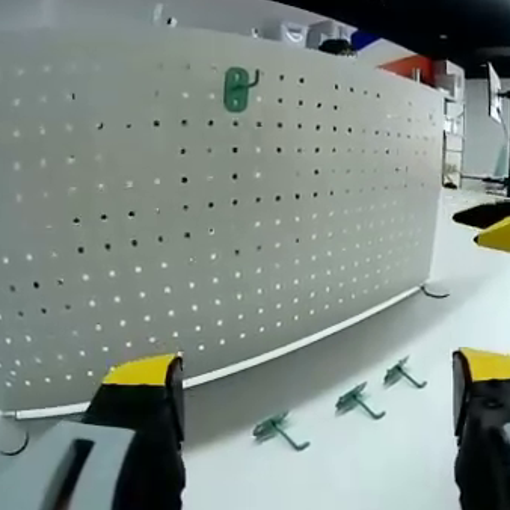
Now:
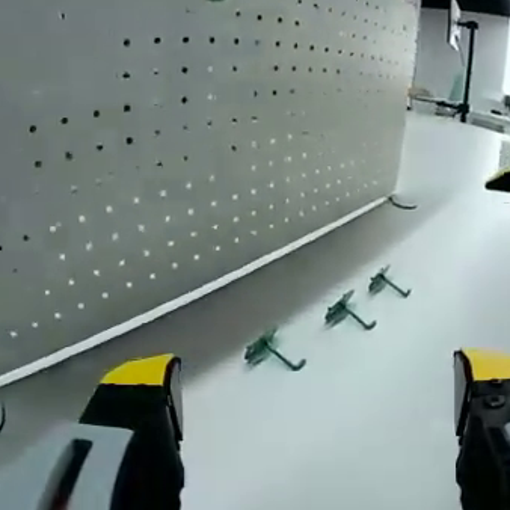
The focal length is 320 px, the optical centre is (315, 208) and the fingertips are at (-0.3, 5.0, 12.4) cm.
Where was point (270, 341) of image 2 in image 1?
[279, 422]
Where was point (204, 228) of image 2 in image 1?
[229, 317]
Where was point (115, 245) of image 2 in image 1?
[145, 324]
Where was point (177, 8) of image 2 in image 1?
[199, 120]
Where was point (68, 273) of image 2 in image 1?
[102, 342]
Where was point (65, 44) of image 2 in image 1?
[100, 151]
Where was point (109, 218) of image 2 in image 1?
[140, 302]
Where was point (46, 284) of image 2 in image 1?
[81, 346]
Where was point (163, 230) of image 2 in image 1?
[190, 316]
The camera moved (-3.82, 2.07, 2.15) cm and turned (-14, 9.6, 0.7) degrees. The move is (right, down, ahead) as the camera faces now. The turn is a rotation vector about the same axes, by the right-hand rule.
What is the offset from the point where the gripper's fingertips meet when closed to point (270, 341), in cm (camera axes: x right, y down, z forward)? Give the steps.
Same point in image 1: (279, 422)
Lens distortion: large, but it mostly cancels out here
With the camera's turn undone = (279, 422) rotated by (14, -9.6, -0.7) degrees = (233, 328)
Disparity in x = 233 - 270 = -37 px
Pixels from centre = 233 - 315 = -82 px
Depth = (focal length · move right - pixels from centre · move ahead) / disparity = (320 · (-3.82) - (-82) · 2.15) / (-37) = (-1222.4 - (-176.3)) / (-37) = -1046.1 / (-37) = 28.3 cm
Right of the camera ≈ -4.2 cm
Down from the camera ≈ 12.5 cm
Offset = (right, down, depth) - fingertips = (-4.2, 12.5, 28.3) - (-0.3, 5.0, 12.4) = (-3.9, 7.5, 15.9) cm
Between the fingers? no
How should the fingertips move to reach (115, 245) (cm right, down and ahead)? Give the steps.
Same point in image 1: (145, 324)
Lens distortion: large, but it mostly cancels out here
With the camera's turn undone = (145, 324) rotated by (14, -9.6, -0.7) degrees = (83, 251)
Disparity in x = 83 - 115 = -32 px
Pixels from centre = 83 - 315 = -232 px
Depth = (focal length · move right - pixels from centre · move ahead) / disparity = (320 · (-3.82) - (-232) · 2.15) / (-32) = (-1222.4 - (-498.8)) / (-32) = -723.6 / (-32) = 22.6 cm
Right of the camera ≈ -16.6 cm
Down from the camera ≈ 3.0 cm
Offset = (right, down, depth) - fingertips = (-16.6, 3.0, 22.6) - (-0.3, 5.0, 12.4) = (-16.3, -2.0, 10.2) cm
Between the fingers? no
